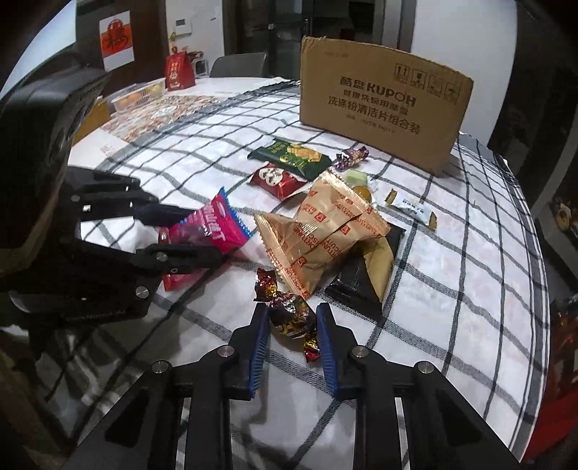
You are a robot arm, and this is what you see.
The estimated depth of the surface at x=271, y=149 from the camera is 24.5 cm.
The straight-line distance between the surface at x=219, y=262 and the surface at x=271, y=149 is 15.5 cm.
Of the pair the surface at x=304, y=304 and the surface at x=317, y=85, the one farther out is the surface at x=317, y=85.
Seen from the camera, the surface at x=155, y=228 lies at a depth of 18.1 cm.
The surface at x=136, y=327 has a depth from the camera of 12.4 cm.
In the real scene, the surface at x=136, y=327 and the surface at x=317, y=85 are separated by 34.9 cm, point to point.
